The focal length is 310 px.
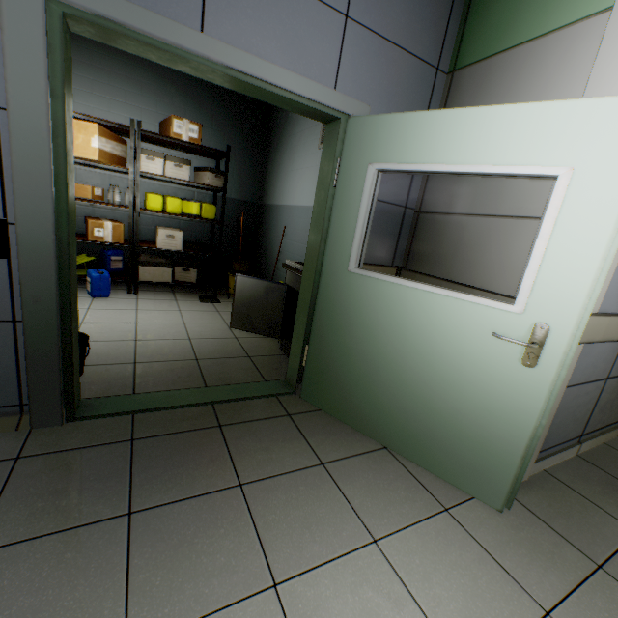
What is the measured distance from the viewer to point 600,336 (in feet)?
5.94

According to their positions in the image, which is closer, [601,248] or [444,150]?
[601,248]

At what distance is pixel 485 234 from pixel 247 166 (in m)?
4.49

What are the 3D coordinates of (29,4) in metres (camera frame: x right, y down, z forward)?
(-1.16, -1.26, 1.28)

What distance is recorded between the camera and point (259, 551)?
1306 mm

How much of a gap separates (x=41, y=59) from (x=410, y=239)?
7.95 ft

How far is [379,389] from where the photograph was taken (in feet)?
6.70

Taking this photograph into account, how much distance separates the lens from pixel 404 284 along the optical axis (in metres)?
1.85

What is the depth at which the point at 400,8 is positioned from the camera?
2.01m

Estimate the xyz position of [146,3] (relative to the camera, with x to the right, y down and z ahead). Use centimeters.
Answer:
(-77, -144, 145)

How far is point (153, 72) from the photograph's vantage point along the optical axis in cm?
443

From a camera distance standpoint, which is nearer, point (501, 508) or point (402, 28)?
point (501, 508)

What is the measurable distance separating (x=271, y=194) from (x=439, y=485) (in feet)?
15.5

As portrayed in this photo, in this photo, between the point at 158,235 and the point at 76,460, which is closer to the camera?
the point at 76,460

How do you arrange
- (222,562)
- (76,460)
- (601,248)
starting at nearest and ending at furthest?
(222,562)
(601,248)
(76,460)

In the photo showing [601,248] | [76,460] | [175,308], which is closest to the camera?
[601,248]

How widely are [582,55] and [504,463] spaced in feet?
7.13

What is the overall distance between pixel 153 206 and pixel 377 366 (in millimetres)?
4064

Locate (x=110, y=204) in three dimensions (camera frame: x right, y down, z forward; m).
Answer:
(-2.66, -1.41, 4.14)

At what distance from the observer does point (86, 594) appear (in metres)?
1.07

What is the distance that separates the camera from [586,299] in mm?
1377

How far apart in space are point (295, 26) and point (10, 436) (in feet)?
9.10

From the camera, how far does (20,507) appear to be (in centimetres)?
132
